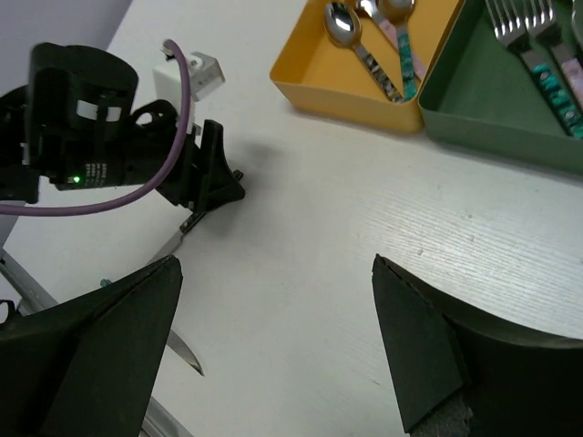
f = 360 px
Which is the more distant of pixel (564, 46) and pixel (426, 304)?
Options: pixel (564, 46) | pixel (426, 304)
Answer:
pixel (564, 46)
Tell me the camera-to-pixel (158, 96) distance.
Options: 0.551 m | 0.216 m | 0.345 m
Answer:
0.345 m
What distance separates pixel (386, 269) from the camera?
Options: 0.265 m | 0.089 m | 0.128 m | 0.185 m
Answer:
0.128 m
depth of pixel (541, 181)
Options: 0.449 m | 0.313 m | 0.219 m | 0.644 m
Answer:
0.313 m
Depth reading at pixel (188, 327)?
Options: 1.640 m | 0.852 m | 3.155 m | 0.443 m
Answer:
0.443 m
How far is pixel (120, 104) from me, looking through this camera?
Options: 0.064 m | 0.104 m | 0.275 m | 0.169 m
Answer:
0.275 m
